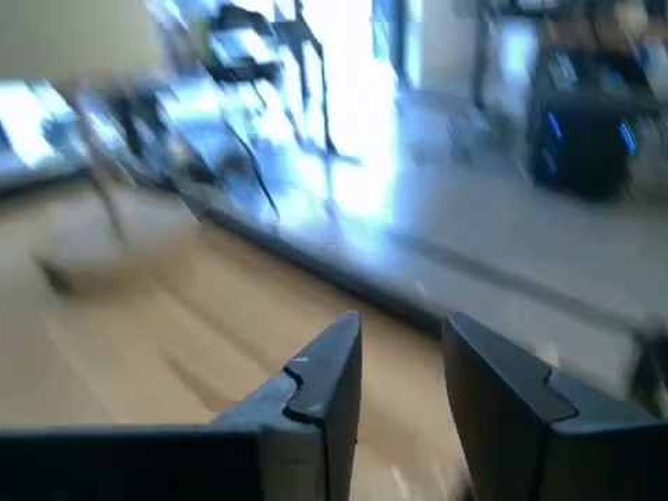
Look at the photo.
- In this picture, how far from the camera is pixel (539, 141)? (in m) Reply in plain English.
- Close to 2.61 meters.
- What is the depth value of pixel (0, 352)? (in m) Reply in plain English.
- It's 0.35 meters away.
- At what distance from the camera does pixel (283, 138) appear? (in m) Reply in plain English.
- Depth: 3.49 meters.
- Find the difference in distance from the camera, pixel (459, 137) versus pixel (607, 103). (in m) Reply in plain English.
- Pixel (459, 137) is farther by 1.26 meters.
